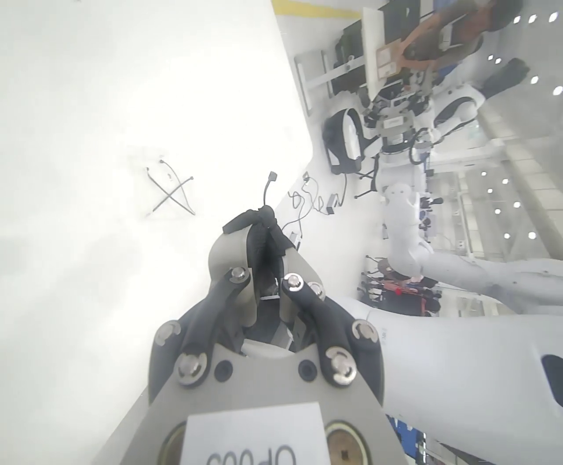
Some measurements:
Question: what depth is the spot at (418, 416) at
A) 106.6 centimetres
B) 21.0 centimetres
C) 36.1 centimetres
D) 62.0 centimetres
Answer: C

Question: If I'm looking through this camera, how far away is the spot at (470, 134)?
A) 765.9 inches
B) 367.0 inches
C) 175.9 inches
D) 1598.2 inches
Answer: C

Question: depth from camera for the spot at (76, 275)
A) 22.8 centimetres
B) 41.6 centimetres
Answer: A

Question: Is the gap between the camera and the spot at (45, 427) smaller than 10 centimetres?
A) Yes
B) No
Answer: B

